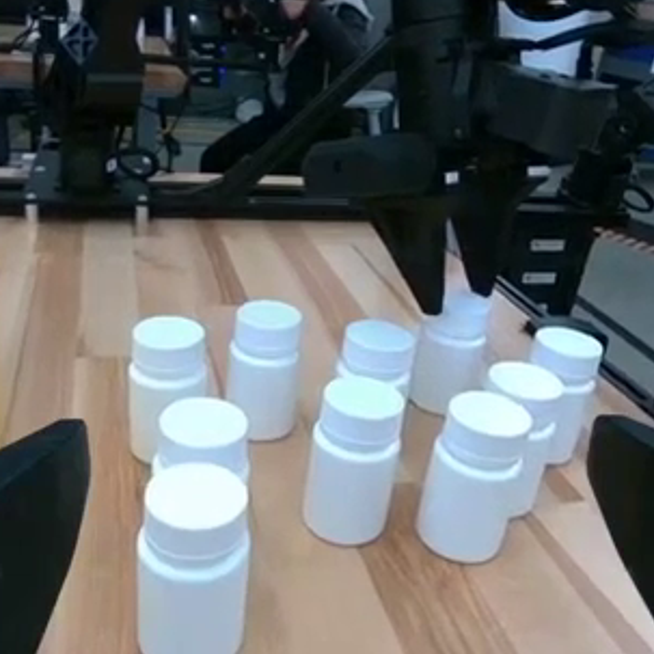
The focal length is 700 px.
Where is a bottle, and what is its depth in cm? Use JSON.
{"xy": [195, 536], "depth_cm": 22.6}
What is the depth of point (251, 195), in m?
0.767
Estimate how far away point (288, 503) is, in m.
0.347
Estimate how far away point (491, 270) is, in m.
0.427
